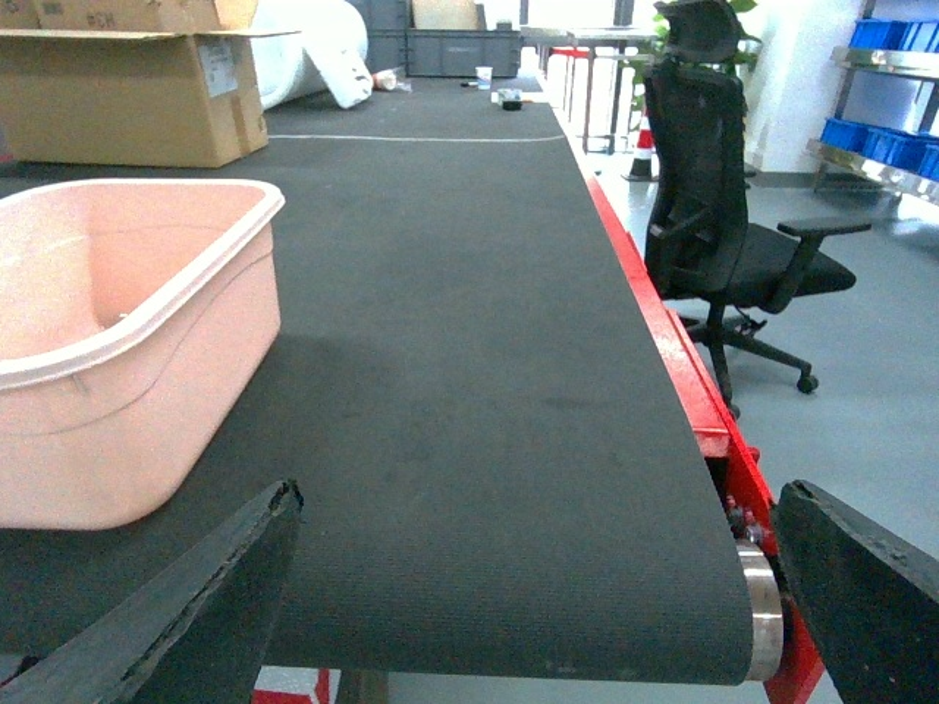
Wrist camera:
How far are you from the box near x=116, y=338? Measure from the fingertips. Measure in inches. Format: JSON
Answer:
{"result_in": 10.8}
